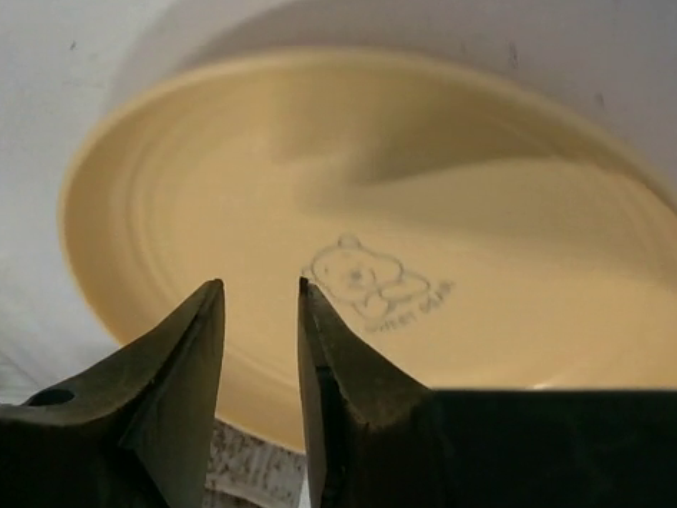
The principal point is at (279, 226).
- What would the camera-frame (x forward, y right, z up) coordinates of the speckled cup be, in inches, if you shifted the origin to the gripper's fingertips?
= 5.7, -0.3, -4.6
